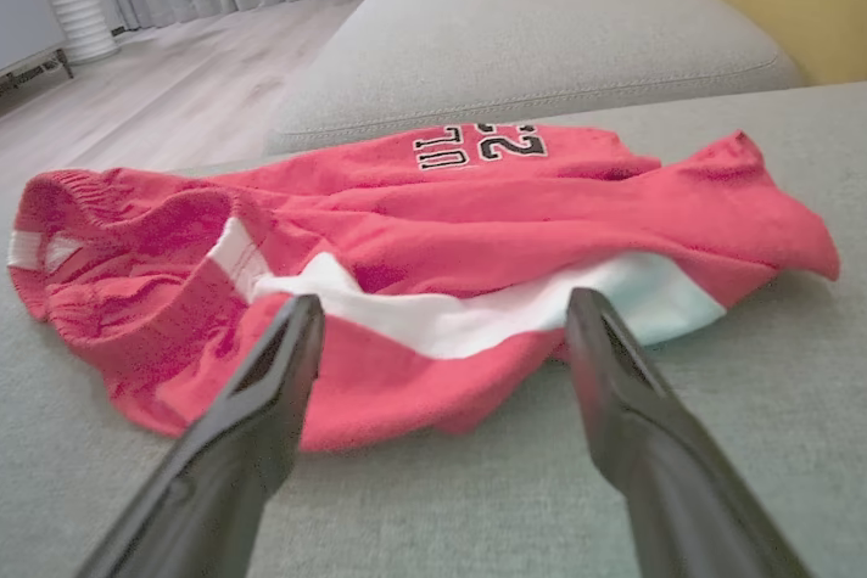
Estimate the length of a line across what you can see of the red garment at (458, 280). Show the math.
True size ≈ 27.6 cm
Opposite edges: (55, 326), (829, 238)
Size in the image = √((829 − 55)² + (326 − 238)²) = 779 px
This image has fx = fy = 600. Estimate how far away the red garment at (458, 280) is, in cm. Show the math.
Distance = focal length × true size ÷ size in the image = 600 × 27.6 ÷ 779 = 21.3 cm
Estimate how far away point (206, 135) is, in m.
1.764
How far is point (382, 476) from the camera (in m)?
0.184
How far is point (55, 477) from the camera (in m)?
0.208
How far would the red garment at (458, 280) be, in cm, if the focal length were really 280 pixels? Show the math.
Distance = focal length × true size ÷ size in the image = 280 × 27.6 ÷ 779 = 9.9 cm
